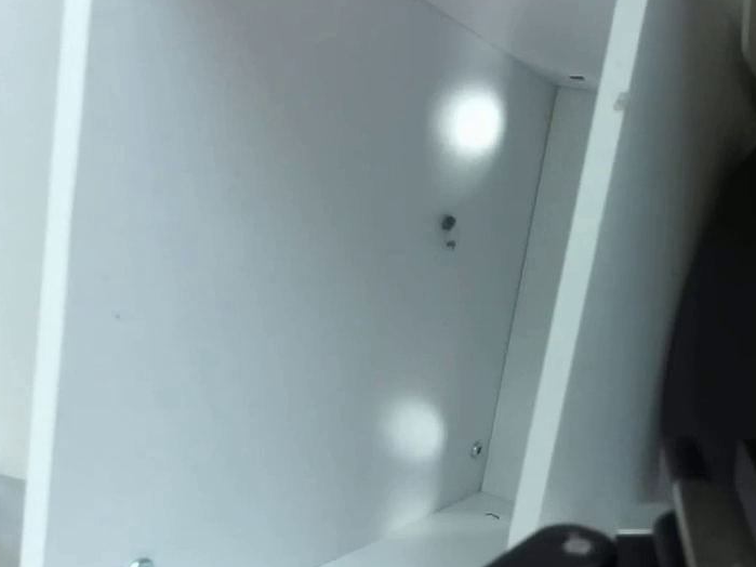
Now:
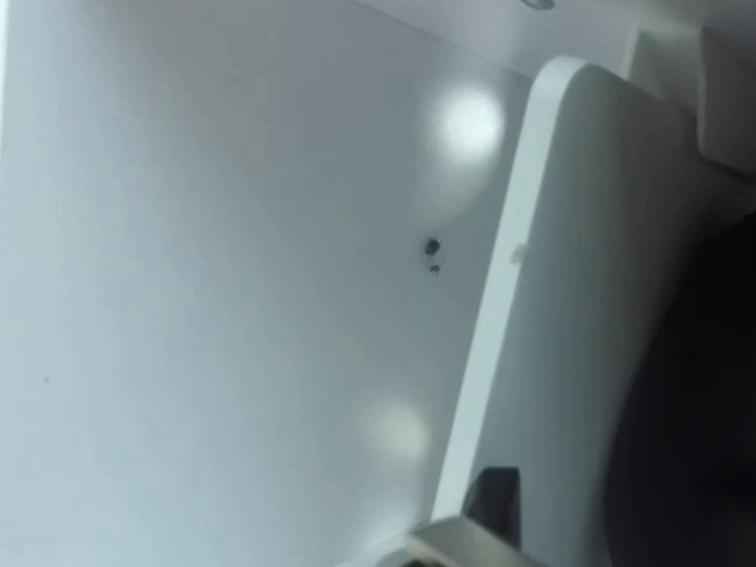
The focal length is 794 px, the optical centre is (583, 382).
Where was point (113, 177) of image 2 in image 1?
[180, 122]
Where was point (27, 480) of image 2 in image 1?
[99, 421]
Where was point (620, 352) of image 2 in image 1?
[679, 245]
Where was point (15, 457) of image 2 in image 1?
[90, 395]
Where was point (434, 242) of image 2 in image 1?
[450, 218]
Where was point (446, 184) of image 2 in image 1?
[459, 165]
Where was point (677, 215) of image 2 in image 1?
[720, 121]
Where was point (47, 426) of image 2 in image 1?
[118, 367]
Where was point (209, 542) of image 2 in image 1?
[256, 507]
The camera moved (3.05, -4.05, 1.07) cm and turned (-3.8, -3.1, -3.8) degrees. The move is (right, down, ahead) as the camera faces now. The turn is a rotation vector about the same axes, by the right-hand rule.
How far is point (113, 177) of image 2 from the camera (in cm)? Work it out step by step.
Match in image 1: (180, 122)
Lens distortion: small
Corrected for the turn = (180, 122) rotated by (3.8, 3.1, 3.8) degrees = (243, 45)
Shift in y = 45 - 177 = -132 px
Pixels from centre = 45 - 382 = -337 px
Depth = (focal length * move down - pixels from centre * move ahead) / shift = (794 * (-4.05) - (-337) * 1.07) / (-132) = (-3215.7 - (-360.59)) / (-132) = -2855.11 / (-132) = 21.6 cm
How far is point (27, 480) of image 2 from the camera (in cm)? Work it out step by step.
Match in image 1: (99, 421)
Lens distortion: small
Corrected for the turn = (99, 421) rotated by (3.8, 3.1, 3.8) degrees = (156, 338)
Shift in y = 338 - 480 = -142 px
Pixels from centre = 338 - 382 = -44 px
Depth = (focal length * move down - pixels from centre * move ahead) / shift = (794 * (-4.05) - (-44) * 1.07) / (-142) = (-3215.7 - (-47.08)) / (-142) = -3168.62 / (-142) = 22.3 cm
